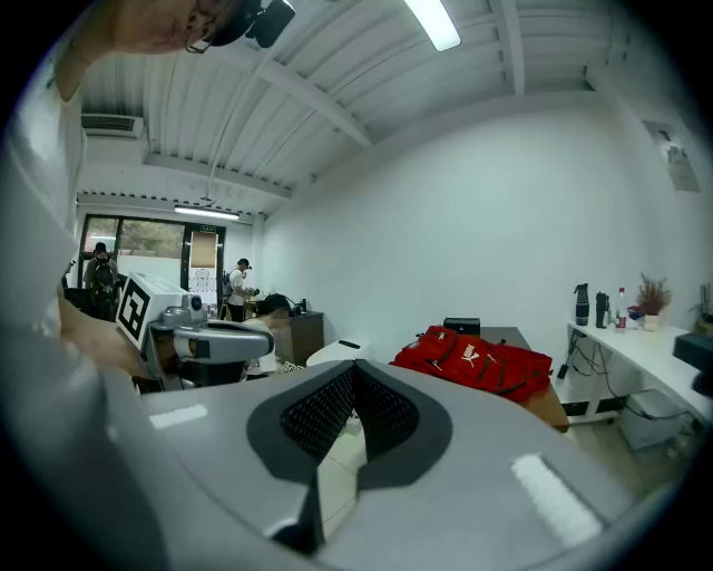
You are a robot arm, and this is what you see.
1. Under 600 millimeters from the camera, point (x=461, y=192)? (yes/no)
No.
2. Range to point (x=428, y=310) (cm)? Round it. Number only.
133
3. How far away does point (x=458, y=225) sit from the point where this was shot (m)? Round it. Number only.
1.18
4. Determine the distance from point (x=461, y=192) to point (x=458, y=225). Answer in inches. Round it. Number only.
11
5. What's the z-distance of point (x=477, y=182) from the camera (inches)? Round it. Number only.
41
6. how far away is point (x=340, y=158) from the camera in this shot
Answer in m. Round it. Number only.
2.06
